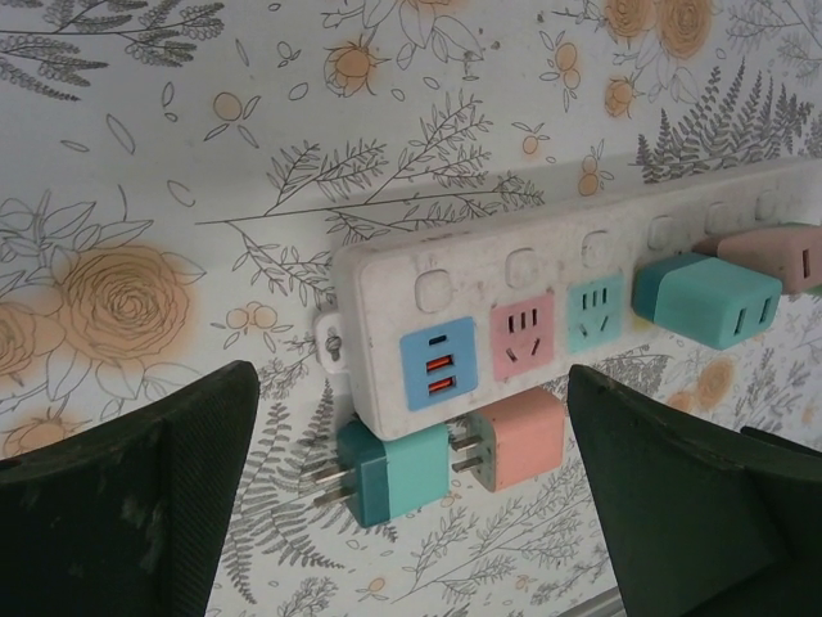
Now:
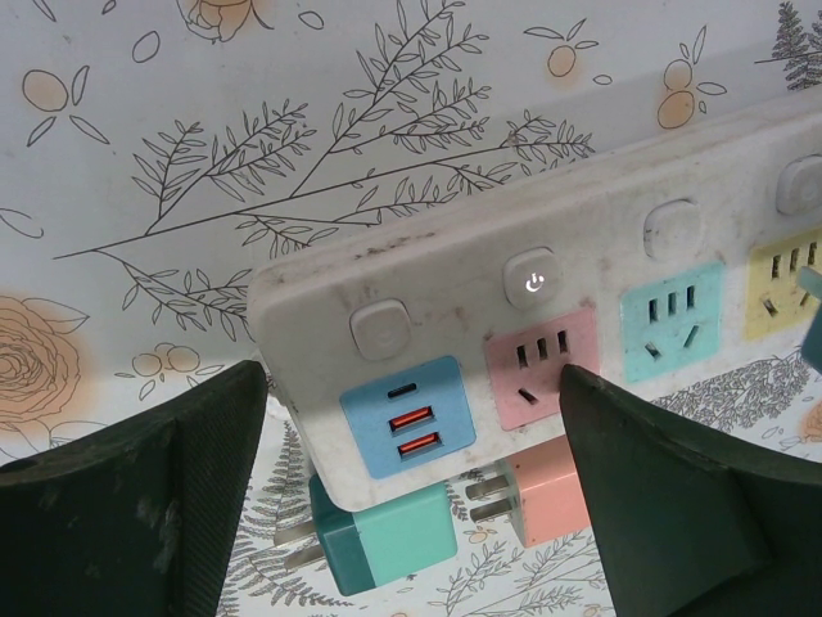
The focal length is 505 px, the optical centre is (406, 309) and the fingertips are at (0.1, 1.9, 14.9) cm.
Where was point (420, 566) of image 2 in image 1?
[423, 502]
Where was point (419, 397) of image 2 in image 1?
[447, 346]
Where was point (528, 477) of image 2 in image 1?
[502, 427]
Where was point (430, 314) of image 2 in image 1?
[464, 284]
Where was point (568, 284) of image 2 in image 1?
[541, 276]
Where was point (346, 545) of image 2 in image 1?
[376, 475]
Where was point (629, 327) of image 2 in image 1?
[571, 311]
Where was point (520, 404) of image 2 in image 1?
[507, 360]
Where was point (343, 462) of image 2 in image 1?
[392, 392]
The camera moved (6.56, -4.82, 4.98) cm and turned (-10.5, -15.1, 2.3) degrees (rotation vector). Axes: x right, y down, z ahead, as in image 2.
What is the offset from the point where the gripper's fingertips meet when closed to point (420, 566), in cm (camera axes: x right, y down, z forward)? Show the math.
In image 1: (423, 502)
Lens distortion: small
Corrected for the turn = (423, 502) rotated by (10.5, 15.1, -2.3) degrees = (562, 404)
Shift in y = 404 - 566 = -162 px
Pixels from centre = 404 - 309 = 95 px
Depth = (focal length × move down - pixels from centre × move ahead) / shift = (505 × (-4.82) - 95 × 4.98) / (-162) = (-2434.1 - 473.1) / (-162) = -2907.2 / (-162) = 17.9 cm
Right of the camera = (x - centre x) × depth / focal length = (420 - 406) × 17.9 / 505 = 0.5 cm
Down from the camera = (y - centre y) × depth / focal length = (566 - 309) × 17.9 / 505 = 9.1 cm
From the fingertips = (right, down, depth) - fingertips = (0.5, 9.1, 17.9) - (0.1, 1.9, 14.9) = (0.4, 7.2, 3.0) cm
Is that point where the fingertips would close? no
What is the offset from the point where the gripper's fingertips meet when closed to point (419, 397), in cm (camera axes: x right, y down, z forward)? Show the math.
In image 1: (447, 346)
Lens distortion: small
Corrected for the turn = (447, 346) rotated by (10.5, 15.1, -2.3) degrees = (588, 247)
Shift in x = 588 - 419 = 169 px
Pixels from centre = 588 - 406 = 182 px
Depth = (focal length × move right - pixels from centre × move ahead) / shift = (505 × 6.56 - 182 × 4.98) / 169 = (3312.8 - 906.36) / 169 = 2406.44 / 169 = 14.2 cm
Right of the camera = (x - centre x) × depth / focal length = (419 - 406) × 14.2 / 505 = 0.4 cm
Down from the camera = (y - centre y) × depth / focal length = (397 - 309) × 14.2 / 505 = 2.5 cm
From the fingertips = (right, down, depth) - fingertips = (0.4, 2.5, 14.2) - (0.1, 1.9, 14.9) = (0.3, 0.6, -0.7) cm
Is that point where the fingertips would close? yes
